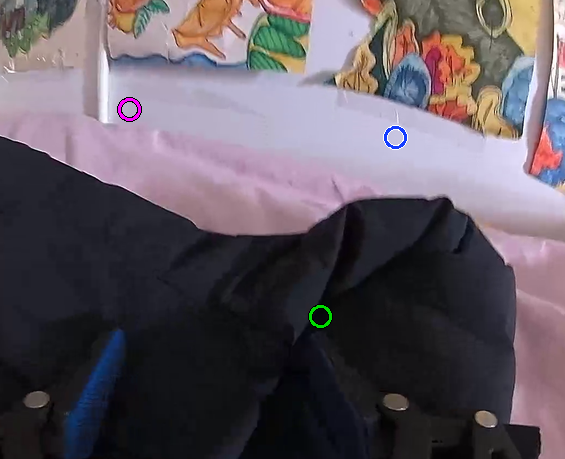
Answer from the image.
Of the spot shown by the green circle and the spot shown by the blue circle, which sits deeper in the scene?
spot shown by the blue circle
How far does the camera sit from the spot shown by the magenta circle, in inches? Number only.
14.5
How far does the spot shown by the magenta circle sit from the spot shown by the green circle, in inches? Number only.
14.2
